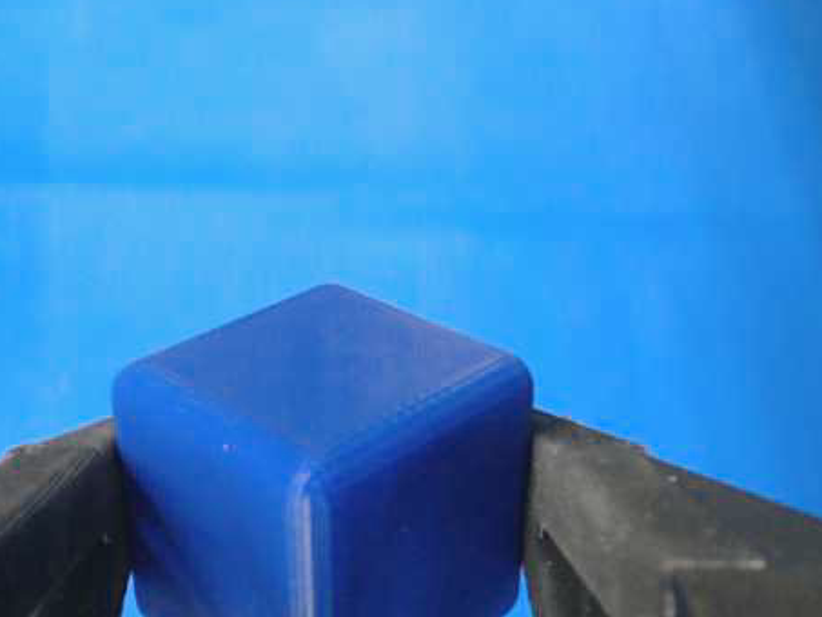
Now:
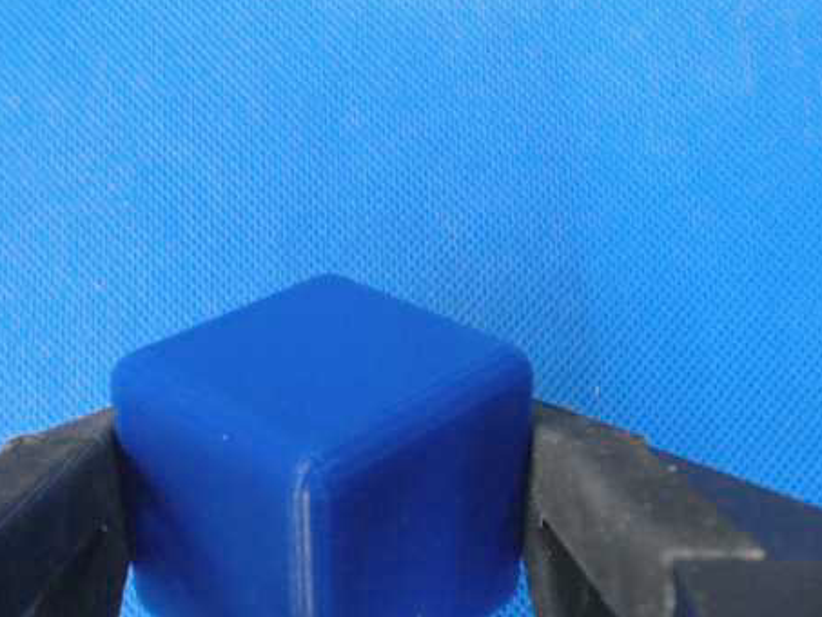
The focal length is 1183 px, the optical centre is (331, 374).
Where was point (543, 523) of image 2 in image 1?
on the gripper
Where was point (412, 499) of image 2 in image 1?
moved
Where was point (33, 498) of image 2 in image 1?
on the gripper
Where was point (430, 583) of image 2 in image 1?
moved
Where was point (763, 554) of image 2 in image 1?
on the gripper
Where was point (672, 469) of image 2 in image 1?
on the gripper
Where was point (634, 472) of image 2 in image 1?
on the gripper
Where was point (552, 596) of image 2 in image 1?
on the gripper
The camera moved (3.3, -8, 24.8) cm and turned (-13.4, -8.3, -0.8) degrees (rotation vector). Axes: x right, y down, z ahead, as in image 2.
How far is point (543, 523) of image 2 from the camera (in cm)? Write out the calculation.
Same point in image 1: it moves with the camera, so can't triangulate
Depth ≈ 13.7 cm
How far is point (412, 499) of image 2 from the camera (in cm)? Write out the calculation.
Same point in image 1: it moved, so can't triangulate
Depth ≈ 13.5 cm
